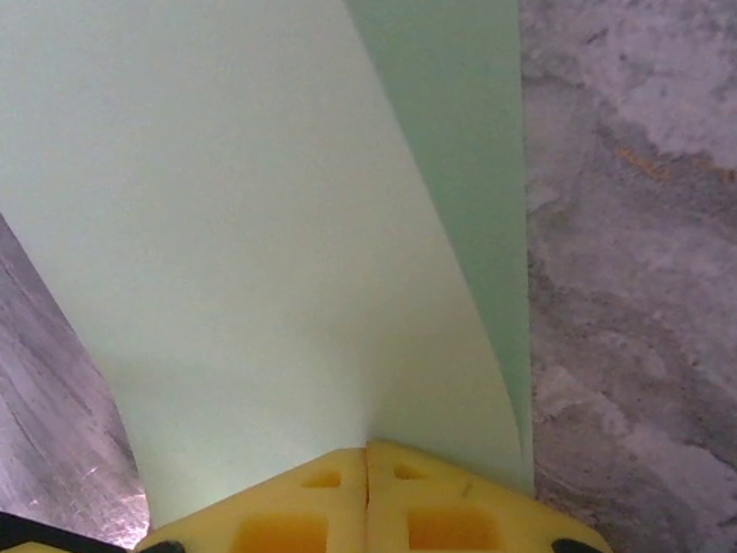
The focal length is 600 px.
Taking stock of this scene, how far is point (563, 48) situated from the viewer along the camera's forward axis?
62 mm

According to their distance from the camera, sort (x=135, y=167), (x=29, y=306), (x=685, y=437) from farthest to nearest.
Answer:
1. (x=29, y=306)
2. (x=135, y=167)
3. (x=685, y=437)

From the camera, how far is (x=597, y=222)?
0.213 ft

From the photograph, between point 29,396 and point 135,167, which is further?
point 29,396

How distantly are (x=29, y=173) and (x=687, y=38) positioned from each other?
0.140 meters

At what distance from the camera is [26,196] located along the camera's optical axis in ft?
0.477

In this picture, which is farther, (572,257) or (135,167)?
(135,167)

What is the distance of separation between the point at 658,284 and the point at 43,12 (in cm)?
11.9

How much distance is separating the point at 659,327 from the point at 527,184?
2.1 cm

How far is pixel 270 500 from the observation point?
0.245 ft

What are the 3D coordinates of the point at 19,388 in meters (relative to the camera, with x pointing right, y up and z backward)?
(-0.111, -0.035, -0.188)

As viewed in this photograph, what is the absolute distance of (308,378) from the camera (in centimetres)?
9.8

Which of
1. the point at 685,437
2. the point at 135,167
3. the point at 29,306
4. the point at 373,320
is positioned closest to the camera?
the point at 685,437

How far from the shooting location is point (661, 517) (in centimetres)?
6.9

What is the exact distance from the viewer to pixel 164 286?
0.382 feet

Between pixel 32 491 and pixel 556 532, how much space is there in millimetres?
199

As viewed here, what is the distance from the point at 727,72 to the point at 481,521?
0.055 m

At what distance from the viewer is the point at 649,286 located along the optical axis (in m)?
0.063

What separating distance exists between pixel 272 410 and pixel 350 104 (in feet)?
0.184

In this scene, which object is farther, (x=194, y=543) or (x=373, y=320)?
(x=373, y=320)

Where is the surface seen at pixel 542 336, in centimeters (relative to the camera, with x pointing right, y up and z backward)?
(2.1, -0.7, -7.2)

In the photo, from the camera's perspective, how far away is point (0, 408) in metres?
0.204

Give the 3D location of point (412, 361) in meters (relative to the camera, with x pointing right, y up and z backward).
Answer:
(0.006, -0.012, -0.084)
